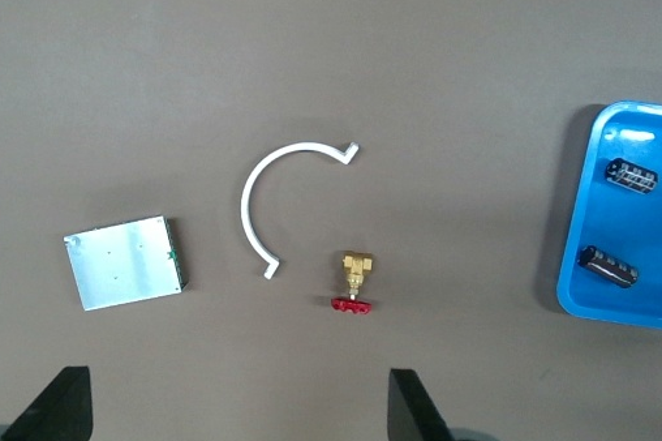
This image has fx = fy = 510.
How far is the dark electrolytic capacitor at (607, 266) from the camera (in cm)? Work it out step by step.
Actual size: about 6.8 cm
Edge pixels: (582, 253), (635, 281)
Size in pixels = sqrt((635 - 582)^2 + (281 - 253)^2) = 60 px
Depth = focal length * actual size / size in pixels = 510 * 6.8 / 60 = 57.8 cm
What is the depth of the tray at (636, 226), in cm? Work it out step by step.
Actual size: about 26.6 cm
Edge pixels: (620, 102), (620, 322)
Size in pixels = 322 - 102 = 220 px
Depth = focal length * actual size / size in pixels = 510 * 26.6 / 220 = 61.7 cm
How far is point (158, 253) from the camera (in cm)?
62.4
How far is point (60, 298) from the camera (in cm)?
67.4
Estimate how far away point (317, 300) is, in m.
0.659
